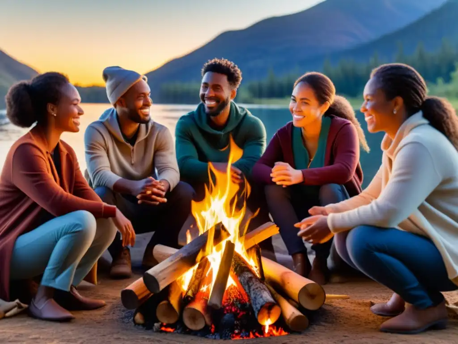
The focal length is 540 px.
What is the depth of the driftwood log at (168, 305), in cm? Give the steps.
Edge pixels: (174, 281), (168, 324)
Actual size ~ 22.6 cm
Size in pixels = sqrt((174 - 168)**2 + (324 - 281)**2) = 43 px
Depth = focal length * actual size / size in pixels = 540 * 22.6 / 43 = 283.8 cm
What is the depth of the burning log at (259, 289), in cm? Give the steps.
Edge pixels: (236, 253), (271, 324)
Actual size ~ 41.4 cm
Size in pixels = sqrt((271 - 236)**2 + (324 - 253)**2) = 79 px
Depth = focal length * actual size / size in pixels = 540 * 41.4 / 79 = 283.0 cm
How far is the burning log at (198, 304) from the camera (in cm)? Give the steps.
Edge pixels: (198, 264), (200, 330)
Actual size ~ 33.5 cm
Size in pixels = sqrt((200 - 198)**2 + (330 - 264)**2) = 66 px
Depth = focal length * actual size / size in pixels = 540 * 33.5 / 66 = 274.1 cm
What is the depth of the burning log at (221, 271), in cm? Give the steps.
Edge pixels: (230, 240), (213, 309)
Actual size ~ 37.3 cm
Size in pixels = sqrt((230 - 213)**2 + (309 - 240)**2) = 71 px
Depth = focal length * actual size / size in pixels = 540 * 37.3 / 71 = 283.7 cm
